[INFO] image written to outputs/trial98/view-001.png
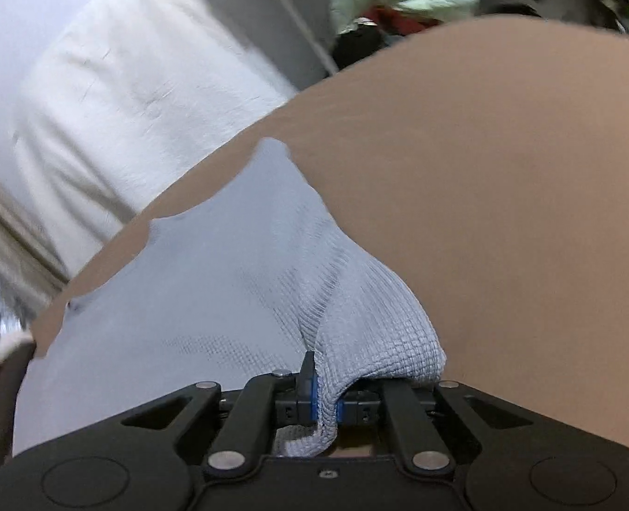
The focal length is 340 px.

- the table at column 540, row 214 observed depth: 13.8 centimetres
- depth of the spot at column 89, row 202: 79.3 centimetres
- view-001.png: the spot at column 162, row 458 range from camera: 5.2 centimetres
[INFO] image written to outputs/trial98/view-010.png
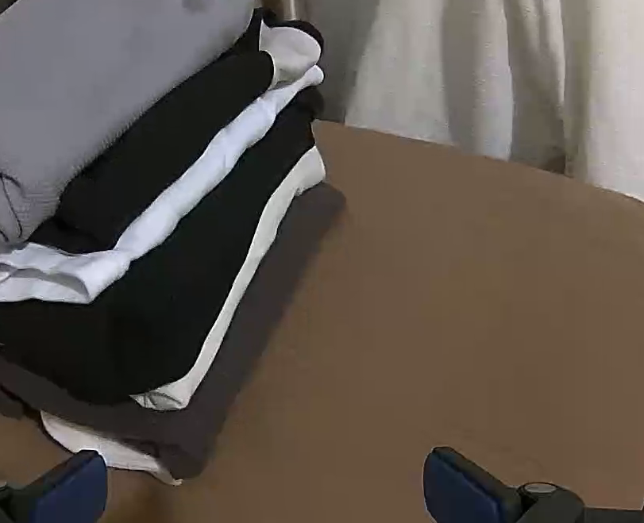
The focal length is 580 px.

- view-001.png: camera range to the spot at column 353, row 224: 21.1 centimetres
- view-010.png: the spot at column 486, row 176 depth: 70.3 centimetres
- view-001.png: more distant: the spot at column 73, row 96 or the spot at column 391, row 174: The spot at column 73, row 96
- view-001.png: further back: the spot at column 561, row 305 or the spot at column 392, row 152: The spot at column 392, row 152
